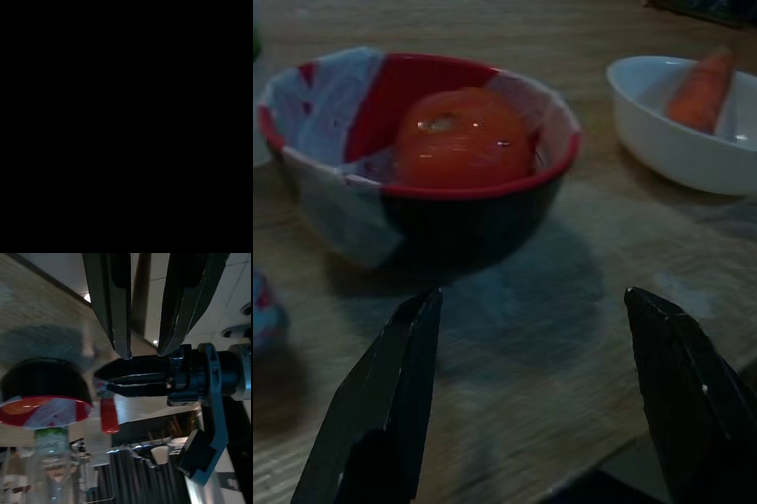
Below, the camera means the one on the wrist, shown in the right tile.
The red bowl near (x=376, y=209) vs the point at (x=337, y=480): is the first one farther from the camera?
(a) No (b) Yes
(b)
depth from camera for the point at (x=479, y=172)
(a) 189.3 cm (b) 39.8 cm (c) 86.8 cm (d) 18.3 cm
(d)
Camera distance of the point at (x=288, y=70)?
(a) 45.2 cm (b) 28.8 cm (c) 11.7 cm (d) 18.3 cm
(d)
